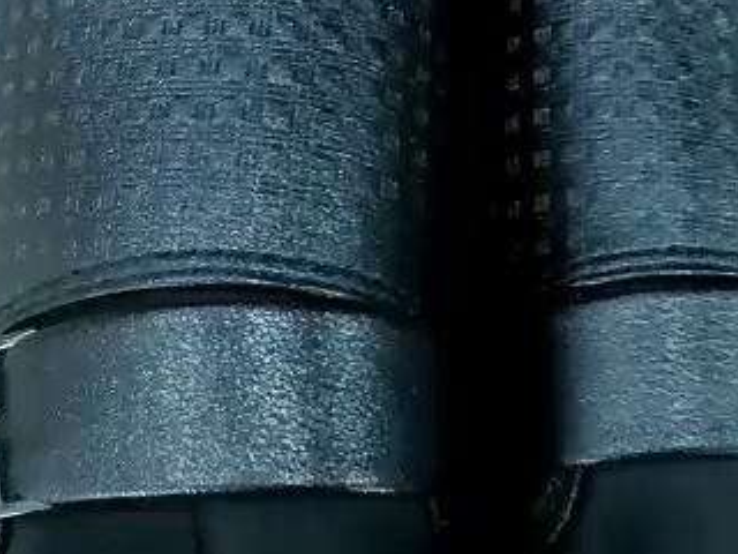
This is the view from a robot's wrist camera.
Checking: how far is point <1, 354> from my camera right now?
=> 10.1 cm
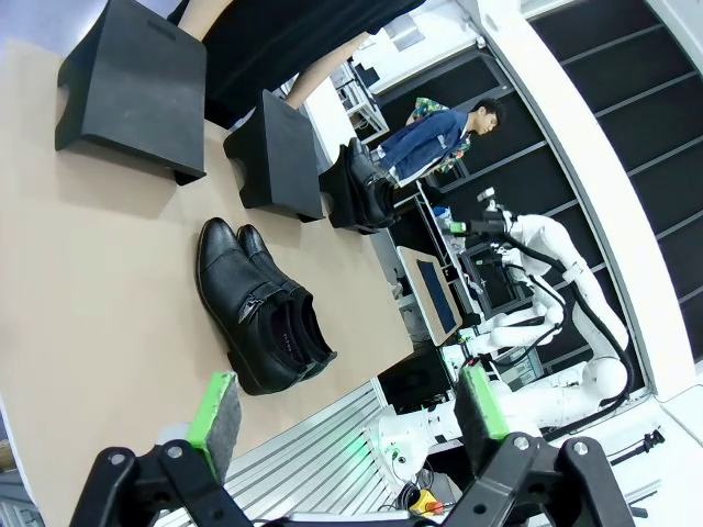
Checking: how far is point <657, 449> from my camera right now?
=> 264.1 cm
